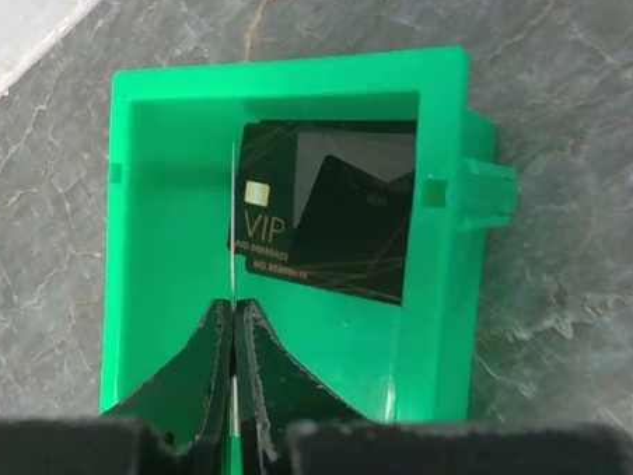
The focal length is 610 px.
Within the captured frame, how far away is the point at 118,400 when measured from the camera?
0.682 feet

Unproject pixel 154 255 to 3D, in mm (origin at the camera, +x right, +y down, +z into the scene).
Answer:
(-60, 7, 218)

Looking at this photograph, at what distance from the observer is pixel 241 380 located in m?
0.09

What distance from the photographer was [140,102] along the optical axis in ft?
0.65

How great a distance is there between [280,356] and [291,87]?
0.09m

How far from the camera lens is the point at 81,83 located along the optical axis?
1.051ft

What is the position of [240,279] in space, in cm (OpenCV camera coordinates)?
(-3.4, 1.9, 26.6)

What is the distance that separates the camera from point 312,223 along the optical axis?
232 mm

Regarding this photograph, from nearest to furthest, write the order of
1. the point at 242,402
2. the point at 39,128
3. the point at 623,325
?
the point at 242,402 < the point at 623,325 < the point at 39,128

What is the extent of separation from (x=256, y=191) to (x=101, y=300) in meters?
0.13

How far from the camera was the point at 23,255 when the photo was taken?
1.154 ft

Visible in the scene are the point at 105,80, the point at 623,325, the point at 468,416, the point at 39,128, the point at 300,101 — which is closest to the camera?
the point at 300,101

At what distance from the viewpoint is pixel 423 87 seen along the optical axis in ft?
0.50

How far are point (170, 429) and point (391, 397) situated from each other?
0.18m

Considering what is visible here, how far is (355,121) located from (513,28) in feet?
0.20

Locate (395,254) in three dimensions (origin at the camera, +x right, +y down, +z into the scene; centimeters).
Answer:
(2.7, 0.6, 21.7)

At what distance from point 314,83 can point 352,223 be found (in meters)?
0.07

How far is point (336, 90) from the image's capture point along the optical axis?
0.540 feet

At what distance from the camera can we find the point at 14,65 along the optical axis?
1.122ft

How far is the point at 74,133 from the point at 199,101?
0.543 feet

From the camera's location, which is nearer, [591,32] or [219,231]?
[591,32]

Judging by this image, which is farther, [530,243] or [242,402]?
[530,243]

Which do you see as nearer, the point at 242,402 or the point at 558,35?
the point at 242,402
